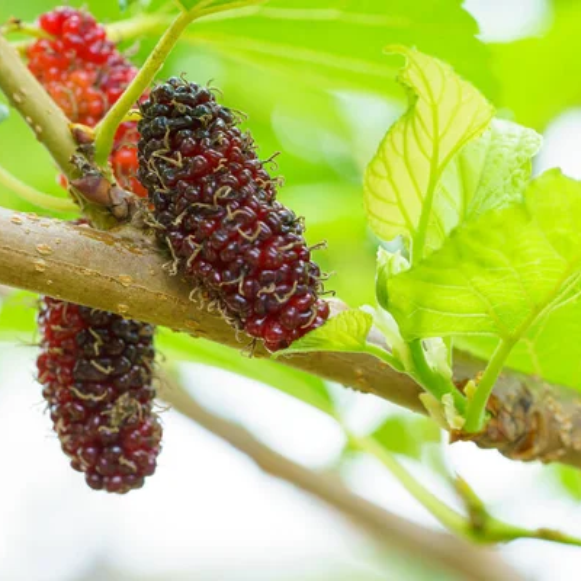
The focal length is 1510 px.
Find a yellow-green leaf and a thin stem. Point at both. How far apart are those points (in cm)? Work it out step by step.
Yellow-green leaf: at (421, 150), depth ≈ 14.6 cm
Thin stem: at (137, 87), depth ≈ 14.8 cm
Difference in the image plane ≈ 2.8 cm
Depth difference = 14.8 − 14.6 = 0.2 cm
Distance = √(difference in the image plane² + depth difference²) = √(2.8² + 0.2²) = 2.8 cm
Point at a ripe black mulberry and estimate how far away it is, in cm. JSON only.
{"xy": [225, 215], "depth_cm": 14.6}
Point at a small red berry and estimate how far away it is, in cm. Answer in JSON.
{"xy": [86, 79], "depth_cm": 18.6}
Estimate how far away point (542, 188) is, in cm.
13.5
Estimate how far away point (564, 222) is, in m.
0.137
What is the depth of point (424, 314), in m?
0.146
